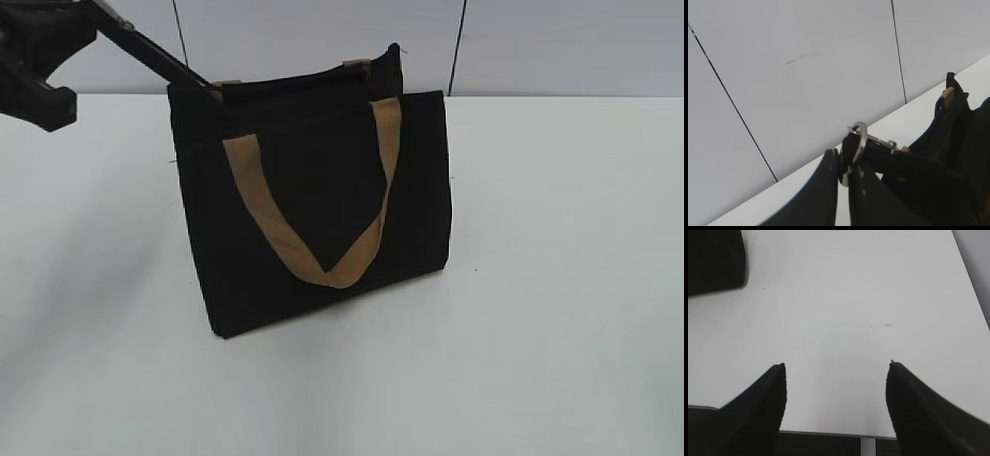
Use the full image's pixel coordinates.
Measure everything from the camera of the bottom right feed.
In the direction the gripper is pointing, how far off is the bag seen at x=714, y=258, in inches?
11.7
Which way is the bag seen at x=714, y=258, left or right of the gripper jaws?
left
